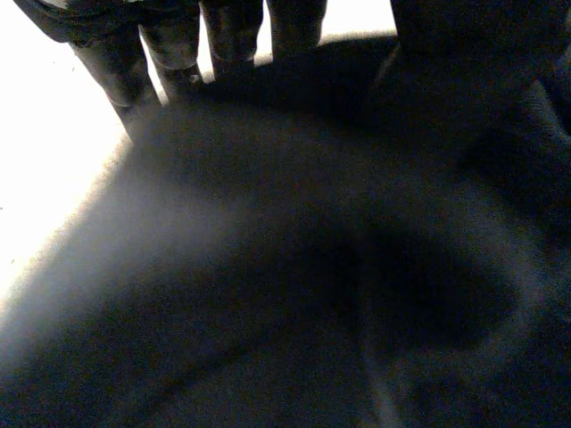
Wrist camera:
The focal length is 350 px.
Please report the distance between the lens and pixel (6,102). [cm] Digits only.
45
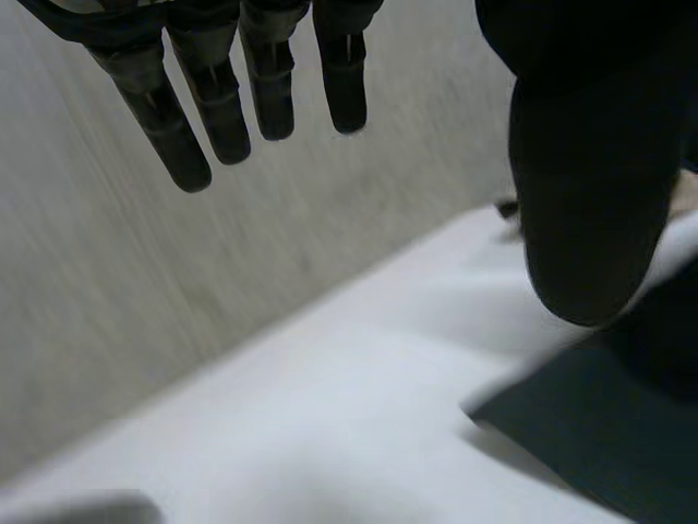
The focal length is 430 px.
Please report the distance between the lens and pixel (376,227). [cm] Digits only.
83
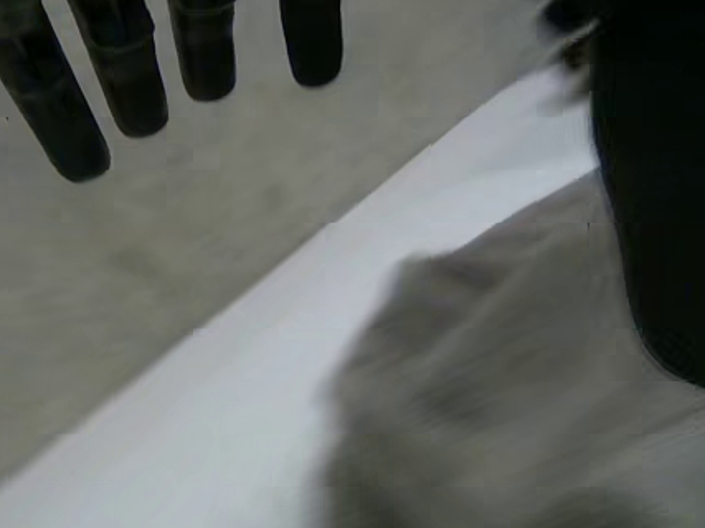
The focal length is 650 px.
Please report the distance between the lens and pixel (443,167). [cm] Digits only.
76
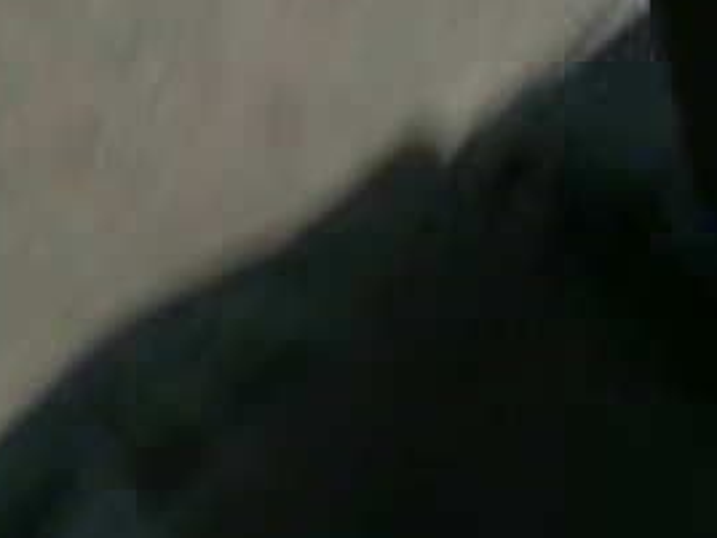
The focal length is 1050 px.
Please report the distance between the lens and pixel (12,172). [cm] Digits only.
50
